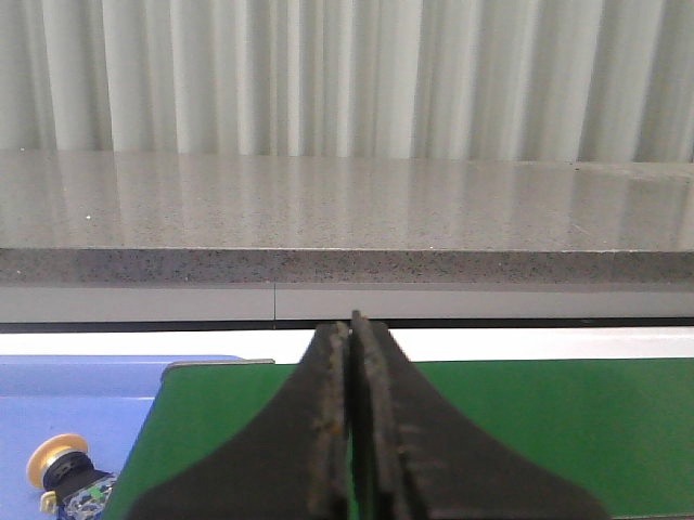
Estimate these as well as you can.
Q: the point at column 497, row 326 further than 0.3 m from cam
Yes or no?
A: yes
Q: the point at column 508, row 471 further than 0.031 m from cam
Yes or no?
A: yes
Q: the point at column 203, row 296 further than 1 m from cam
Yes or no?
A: no
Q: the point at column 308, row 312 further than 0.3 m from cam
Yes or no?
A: yes
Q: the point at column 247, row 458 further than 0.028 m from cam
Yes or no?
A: yes
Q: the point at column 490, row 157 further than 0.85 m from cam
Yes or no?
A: yes
